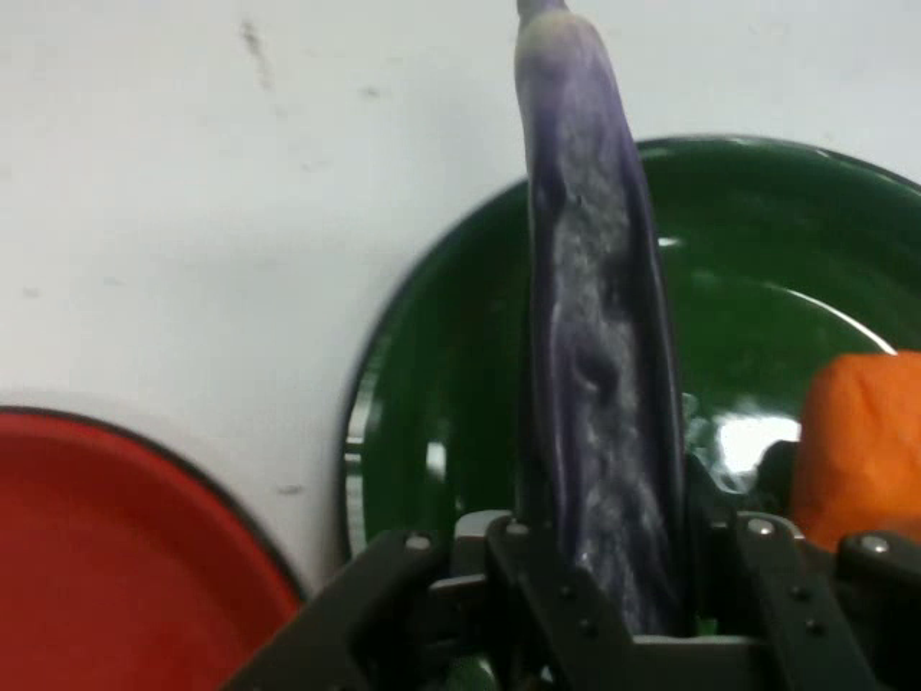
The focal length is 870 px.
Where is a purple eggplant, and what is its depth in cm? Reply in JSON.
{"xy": [606, 396], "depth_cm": 16.9}
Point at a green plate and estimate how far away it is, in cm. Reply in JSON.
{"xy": [792, 241], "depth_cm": 28.6}
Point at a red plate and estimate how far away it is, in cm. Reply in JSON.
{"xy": [138, 582], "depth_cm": 26.1}
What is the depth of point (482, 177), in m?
0.323
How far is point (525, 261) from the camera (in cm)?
28.2
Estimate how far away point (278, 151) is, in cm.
33.5
